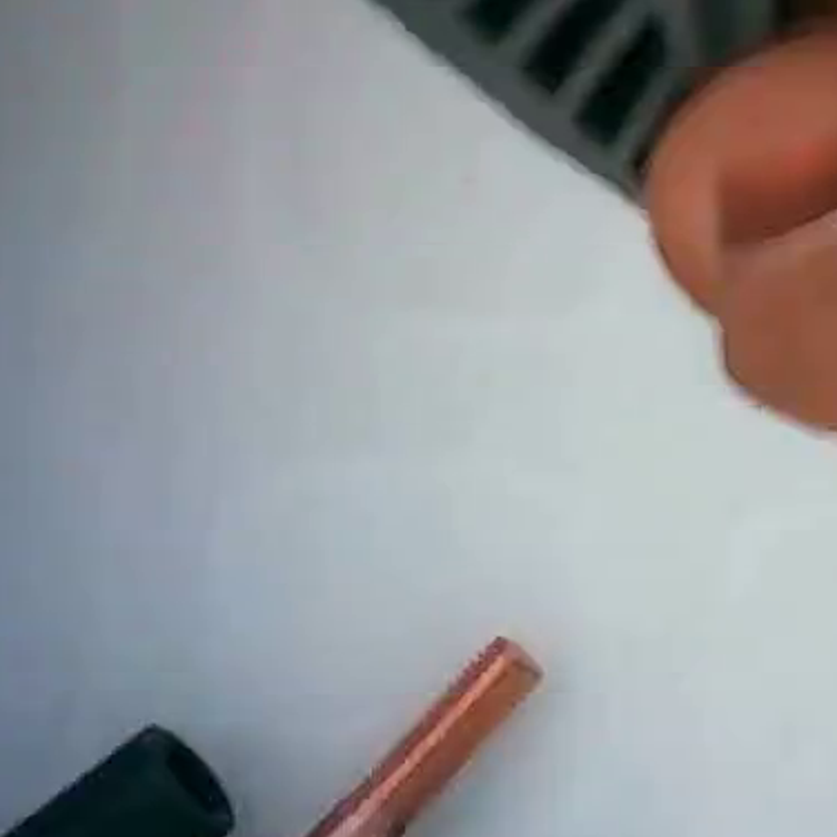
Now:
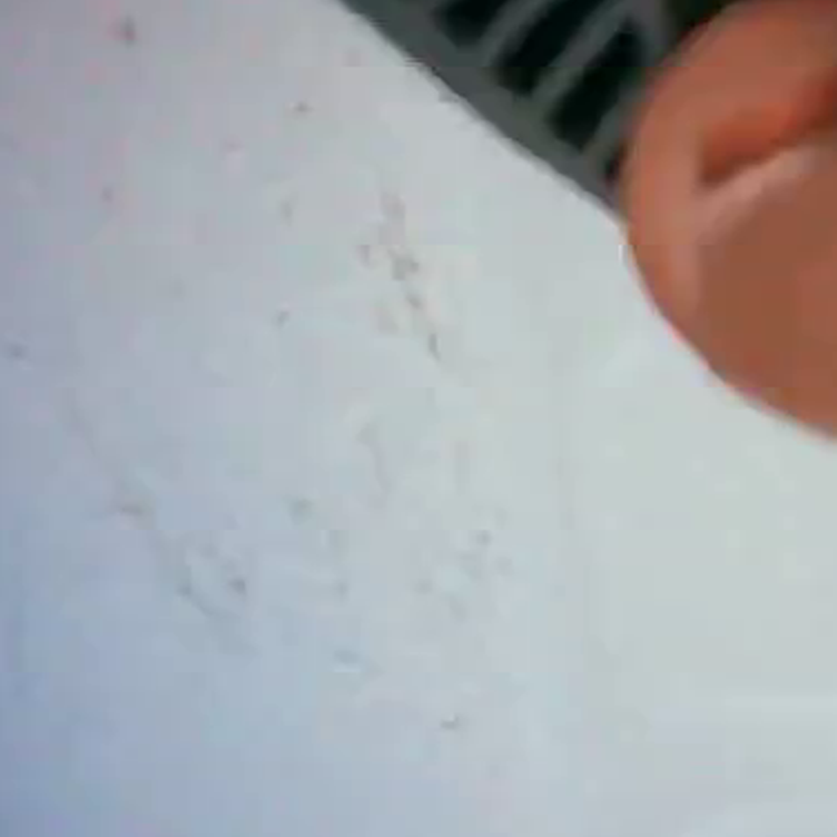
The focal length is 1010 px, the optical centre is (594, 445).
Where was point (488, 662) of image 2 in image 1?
out of view
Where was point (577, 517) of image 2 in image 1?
out of view
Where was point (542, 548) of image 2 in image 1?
out of view
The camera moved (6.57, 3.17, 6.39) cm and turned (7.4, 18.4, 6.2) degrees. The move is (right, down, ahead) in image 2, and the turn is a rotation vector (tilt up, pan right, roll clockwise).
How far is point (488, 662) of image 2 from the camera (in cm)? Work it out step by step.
Match in image 1: out of view, so can't triangulate
Estimated depth ≈ 24.6 cm
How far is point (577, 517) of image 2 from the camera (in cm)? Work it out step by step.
Match in image 1: out of view, so can't triangulate
Estimated depth ≈ 25.8 cm
